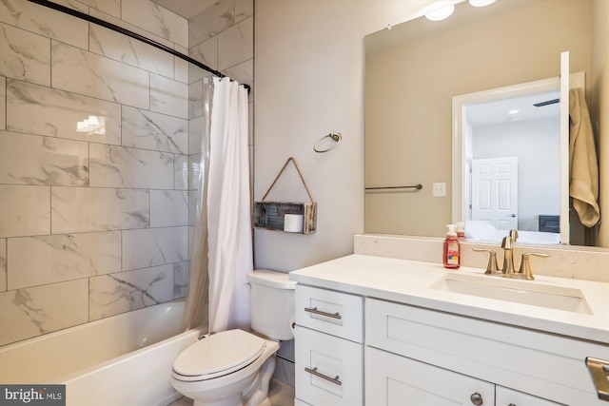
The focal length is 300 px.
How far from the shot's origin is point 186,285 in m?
2.42

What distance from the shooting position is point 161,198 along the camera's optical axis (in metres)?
2.30

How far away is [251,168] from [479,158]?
4.42 ft

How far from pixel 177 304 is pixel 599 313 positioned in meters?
2.34

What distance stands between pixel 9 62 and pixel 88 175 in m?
0.70

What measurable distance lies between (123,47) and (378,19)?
175cm

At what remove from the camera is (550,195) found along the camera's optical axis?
1117 millimetres

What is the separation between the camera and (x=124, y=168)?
2.08m

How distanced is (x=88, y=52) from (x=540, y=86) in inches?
98.0

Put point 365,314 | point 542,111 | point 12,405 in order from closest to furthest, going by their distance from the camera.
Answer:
point 365,314 → point 542,111 → point 12,405

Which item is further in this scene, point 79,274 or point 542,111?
point 79,274

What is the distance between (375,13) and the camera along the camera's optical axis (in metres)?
1.50

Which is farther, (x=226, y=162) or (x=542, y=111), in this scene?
(x=226, y=162)

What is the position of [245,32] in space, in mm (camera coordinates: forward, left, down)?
(2074, 411, -1197)

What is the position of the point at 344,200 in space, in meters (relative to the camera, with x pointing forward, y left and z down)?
(1.61, -0.22, -0.02)

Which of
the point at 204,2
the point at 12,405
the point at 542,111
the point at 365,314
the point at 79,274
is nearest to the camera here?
the point at 365,314

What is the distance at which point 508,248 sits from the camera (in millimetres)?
1093

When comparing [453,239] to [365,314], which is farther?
[453,239]

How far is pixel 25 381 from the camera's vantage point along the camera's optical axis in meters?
1.50

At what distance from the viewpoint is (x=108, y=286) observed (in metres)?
1.99

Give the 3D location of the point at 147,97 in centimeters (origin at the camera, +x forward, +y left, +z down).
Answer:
(221, 118, -79)

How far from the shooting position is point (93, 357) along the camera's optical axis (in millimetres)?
1812

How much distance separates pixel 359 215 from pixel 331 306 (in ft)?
2.11
